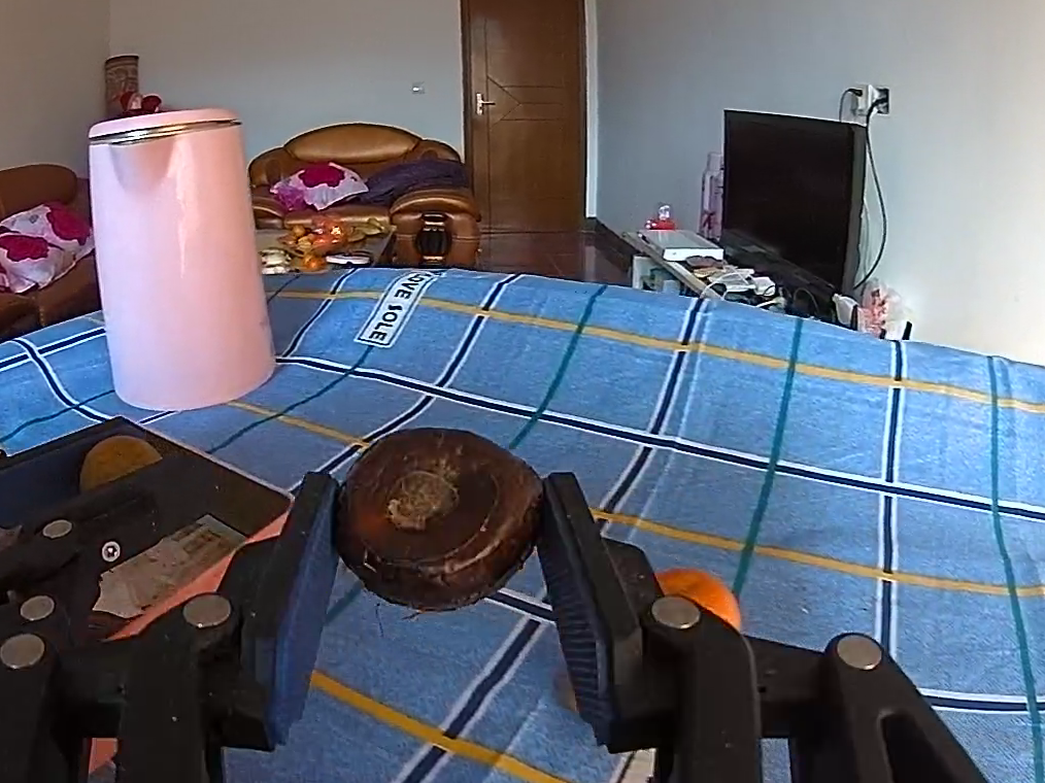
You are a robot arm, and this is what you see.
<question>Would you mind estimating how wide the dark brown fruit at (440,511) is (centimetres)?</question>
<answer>Approx. 3.3 cm.</answer>
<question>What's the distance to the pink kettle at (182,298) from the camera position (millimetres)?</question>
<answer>Approx. 424 mm.</answer>
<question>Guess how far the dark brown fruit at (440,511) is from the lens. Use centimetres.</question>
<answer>Approx. 10.5 cm.</answer>
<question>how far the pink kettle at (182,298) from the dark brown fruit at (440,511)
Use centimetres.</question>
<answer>Approx. 37.0 cm.</answer>
